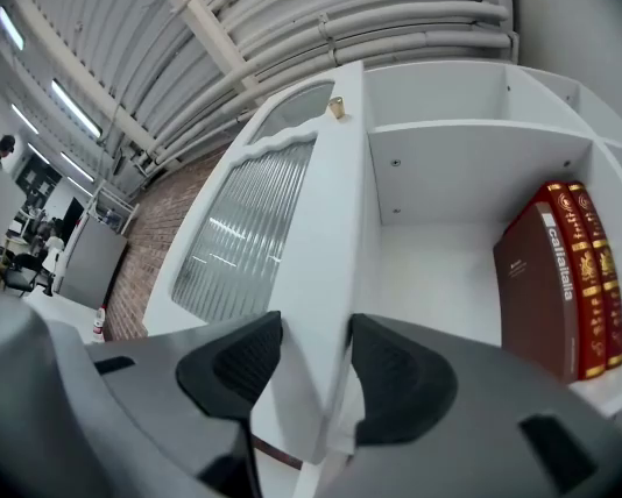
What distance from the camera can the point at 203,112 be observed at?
109.6 cm

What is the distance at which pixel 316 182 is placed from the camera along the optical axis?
0.142m

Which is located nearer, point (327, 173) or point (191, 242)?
point (327, 173)

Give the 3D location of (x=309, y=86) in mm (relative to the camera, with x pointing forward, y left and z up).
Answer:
(291, 4, 354)

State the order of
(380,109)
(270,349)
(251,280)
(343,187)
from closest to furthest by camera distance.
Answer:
(270,349) < (343,187) < (251,280) < (380,109)

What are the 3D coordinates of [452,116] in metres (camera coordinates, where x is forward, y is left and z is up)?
(0.328, -0.401, 0.358)

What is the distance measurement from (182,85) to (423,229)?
2.281 m

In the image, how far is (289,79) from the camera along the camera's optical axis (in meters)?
0.752

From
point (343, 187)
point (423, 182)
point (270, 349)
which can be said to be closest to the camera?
point (270, 349)

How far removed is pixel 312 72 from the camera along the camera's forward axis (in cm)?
70.5

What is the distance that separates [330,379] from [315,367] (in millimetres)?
12

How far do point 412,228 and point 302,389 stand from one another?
1.183 feet

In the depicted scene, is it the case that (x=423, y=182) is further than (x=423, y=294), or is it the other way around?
(x=423, y=294)

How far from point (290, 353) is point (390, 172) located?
0.268 meters

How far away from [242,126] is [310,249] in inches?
59.76

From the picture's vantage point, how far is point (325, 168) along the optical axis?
14.3cm

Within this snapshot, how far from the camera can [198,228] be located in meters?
0.238

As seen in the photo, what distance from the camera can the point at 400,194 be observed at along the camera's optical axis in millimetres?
283

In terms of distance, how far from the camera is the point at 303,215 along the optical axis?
0.445ft

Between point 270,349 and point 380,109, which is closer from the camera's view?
point 270,349

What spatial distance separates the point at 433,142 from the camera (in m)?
0.177

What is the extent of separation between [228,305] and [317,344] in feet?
0.303

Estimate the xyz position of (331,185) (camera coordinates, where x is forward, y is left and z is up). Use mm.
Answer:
(136, -17, 51)
